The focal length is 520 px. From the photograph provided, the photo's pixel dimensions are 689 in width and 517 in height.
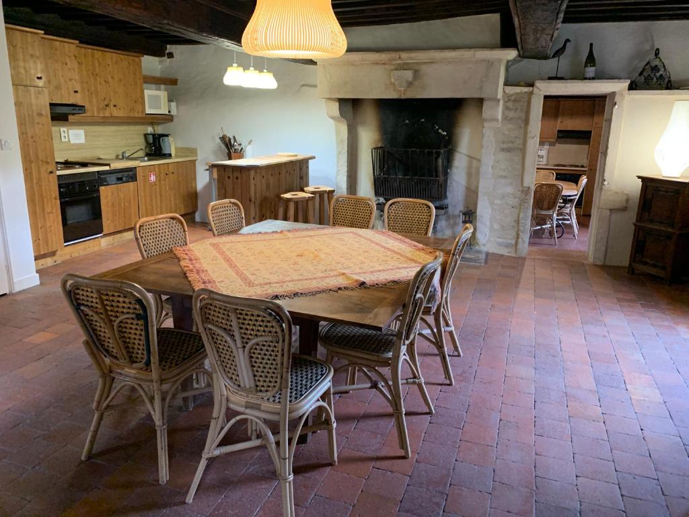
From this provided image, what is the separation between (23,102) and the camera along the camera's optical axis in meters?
4.42

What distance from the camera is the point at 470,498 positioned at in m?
2.00

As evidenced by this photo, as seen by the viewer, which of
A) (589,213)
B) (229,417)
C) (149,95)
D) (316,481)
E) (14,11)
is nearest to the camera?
(316,481)

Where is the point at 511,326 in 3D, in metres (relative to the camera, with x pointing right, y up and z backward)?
(1.20, -0.49, -3.71)

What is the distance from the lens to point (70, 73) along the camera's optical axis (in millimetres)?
5352

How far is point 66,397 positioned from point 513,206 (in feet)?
14.8

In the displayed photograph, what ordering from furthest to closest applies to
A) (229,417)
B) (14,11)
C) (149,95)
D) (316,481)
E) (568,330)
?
1. (149,95)
2. (14,11)
3. (568,330)
4. (229,417)
5. (316,481)

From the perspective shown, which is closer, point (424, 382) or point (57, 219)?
point (424, 382)

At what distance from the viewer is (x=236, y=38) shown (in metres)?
4.33

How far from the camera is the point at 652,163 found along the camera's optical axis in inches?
196

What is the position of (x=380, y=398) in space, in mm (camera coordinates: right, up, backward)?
(190, -739, -2734)

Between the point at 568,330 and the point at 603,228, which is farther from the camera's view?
the point at 603,228

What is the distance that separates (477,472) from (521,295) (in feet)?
8.17

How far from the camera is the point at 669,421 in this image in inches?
101

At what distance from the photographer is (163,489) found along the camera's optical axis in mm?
2023

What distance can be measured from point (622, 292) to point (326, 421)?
342 centimetres

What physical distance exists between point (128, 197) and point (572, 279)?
4793mm

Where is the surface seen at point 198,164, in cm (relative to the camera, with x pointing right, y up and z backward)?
(-196, 126, -694)

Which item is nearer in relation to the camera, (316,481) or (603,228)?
(316,481)

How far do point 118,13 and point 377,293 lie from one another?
2488mm

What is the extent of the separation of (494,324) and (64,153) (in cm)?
499

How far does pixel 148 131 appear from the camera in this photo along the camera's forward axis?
702 cm

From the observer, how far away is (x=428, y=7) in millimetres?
4453
